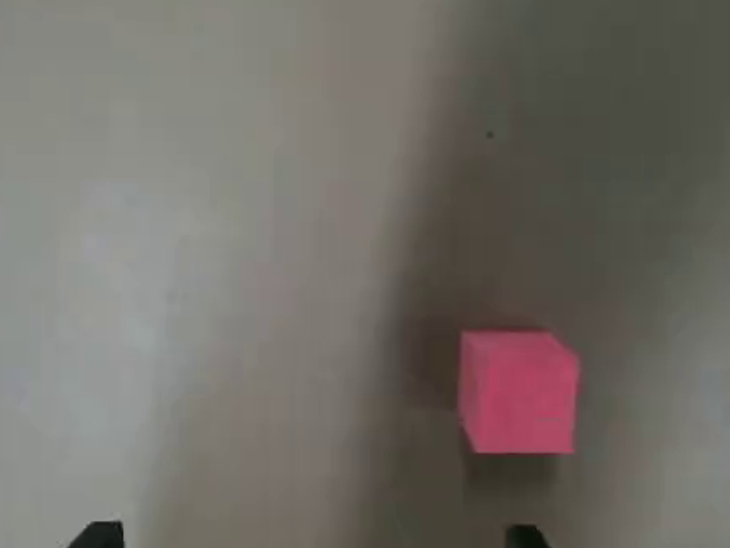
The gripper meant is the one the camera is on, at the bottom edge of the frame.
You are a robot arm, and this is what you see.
Q: Does aligning the hand with the red foam block involve moving right? (yes/no)
A: yes
Q: How far forward until the jaws are level with the red foam block? Round it. Reply in plain English.
A: 0.22m or so.
